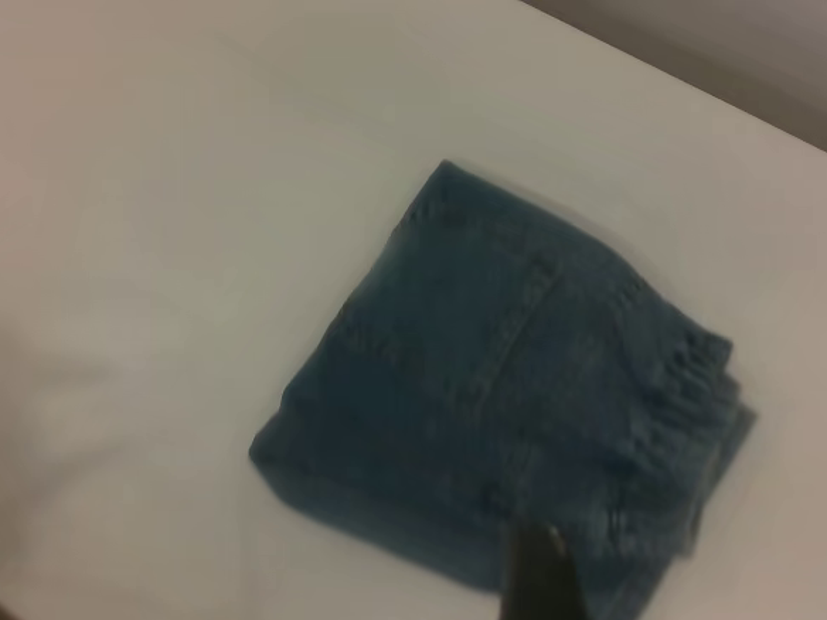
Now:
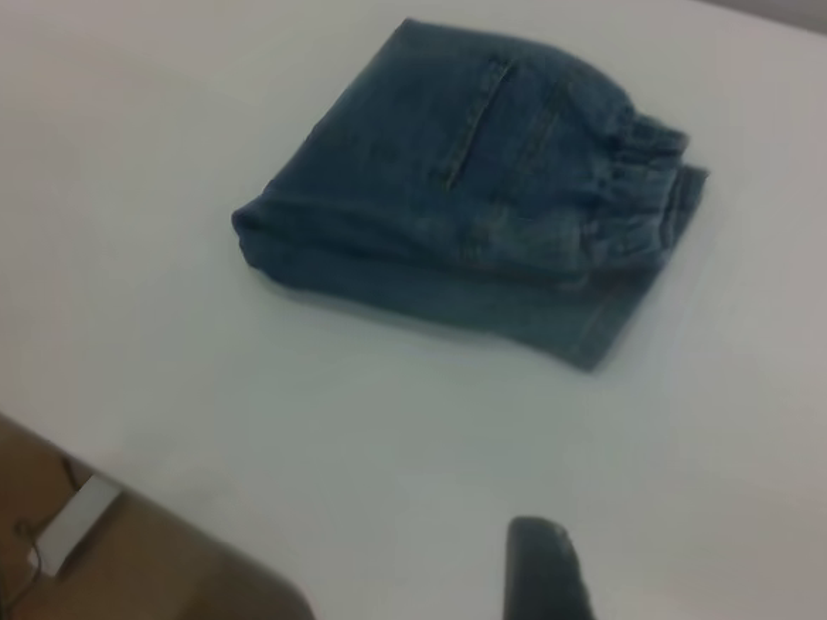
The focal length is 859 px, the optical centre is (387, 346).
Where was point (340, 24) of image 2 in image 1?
[373, 156]
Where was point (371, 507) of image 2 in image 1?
out of view
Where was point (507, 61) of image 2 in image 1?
[553, 269]
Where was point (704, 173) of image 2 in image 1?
[753, 416]
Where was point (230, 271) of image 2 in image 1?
[247, 490]
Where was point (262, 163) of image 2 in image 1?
[283, 349]
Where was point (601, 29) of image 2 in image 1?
[663, 186]
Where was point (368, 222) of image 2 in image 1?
[390, 471]
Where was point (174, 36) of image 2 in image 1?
[191, 156]
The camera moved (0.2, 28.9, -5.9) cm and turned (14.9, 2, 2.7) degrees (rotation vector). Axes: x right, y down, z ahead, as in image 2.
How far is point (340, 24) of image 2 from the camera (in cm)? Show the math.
Match in image 1: (373, 156)
Lens distortion: small
Without the rotation = (373, 156) rotated by (-14.9, -2, -2.7) degrees = (340, 384)
Parallax in y = 384 - 24 = 360 px
Pixels from centre = 384 - 346 = 38 px
Depth = (focal length * move down - pixels from centre * move ahead) / parallax = (859 * 28.9 - 38 * (-5.9)) / 360 = (24825.1 - (-224.2)) / 360 = 25049.3 / 360 = 69.6 cm
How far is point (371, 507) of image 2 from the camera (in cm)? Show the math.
Match in image 1: out of view, so can't triangulate
Estimated depth: about 47.5 cm
